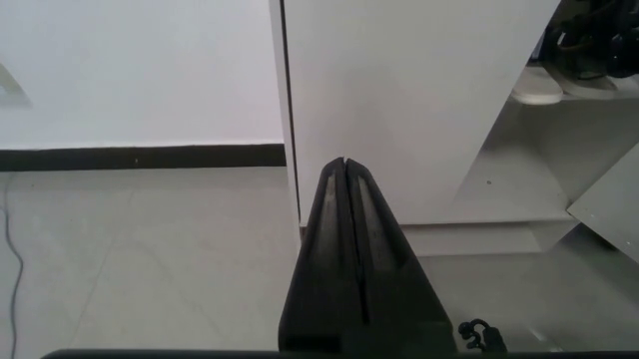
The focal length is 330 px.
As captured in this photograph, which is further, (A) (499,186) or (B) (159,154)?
(B) (159,154)

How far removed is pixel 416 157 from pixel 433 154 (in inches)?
0.95

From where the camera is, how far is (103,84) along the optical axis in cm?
68.5

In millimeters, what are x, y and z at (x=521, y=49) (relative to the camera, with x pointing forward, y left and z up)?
(347, -222, 147)

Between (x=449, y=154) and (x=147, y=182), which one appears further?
(x=147, y=182)

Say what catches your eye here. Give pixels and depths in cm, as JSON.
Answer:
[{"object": "slippers", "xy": [539, 92], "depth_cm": 43.9}]

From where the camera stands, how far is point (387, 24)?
32.4 centimetres

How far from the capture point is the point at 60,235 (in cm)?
74.8

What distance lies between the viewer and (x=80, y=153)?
2.663 feet

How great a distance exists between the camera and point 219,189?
0.82m

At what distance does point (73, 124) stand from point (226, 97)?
14.86 inches

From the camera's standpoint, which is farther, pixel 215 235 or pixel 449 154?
pixel 215 235

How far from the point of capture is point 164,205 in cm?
79.8

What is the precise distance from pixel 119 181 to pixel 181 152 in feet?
0.61

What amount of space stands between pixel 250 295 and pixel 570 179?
677 millimetres

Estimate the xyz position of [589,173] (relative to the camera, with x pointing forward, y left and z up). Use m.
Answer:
(0.574, -0.491, 0.020)

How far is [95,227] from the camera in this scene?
76.0 centimetres

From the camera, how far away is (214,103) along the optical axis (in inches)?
28.78
